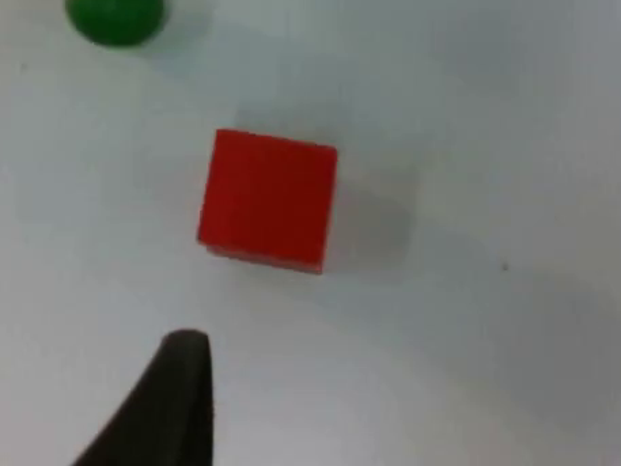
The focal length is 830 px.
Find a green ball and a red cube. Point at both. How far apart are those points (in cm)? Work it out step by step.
Green ball: pixel (116, 3), depth ≈ 36.3 cm
Red cube: pixel (267, 208), depth ≈ 32.0 cm
Offset in the image plane ≈ 10.9 cm
Depth offset = 36.3 - 32.0 = 4.3 cm
Total distance = sqrt(offset in the image plane^2 + depth offset^2) = sqrt(10.9^2 + 4.3^2) = 11.7 cm
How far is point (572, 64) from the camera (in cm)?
37.8
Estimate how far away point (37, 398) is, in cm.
36.0
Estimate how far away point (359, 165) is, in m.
0.374
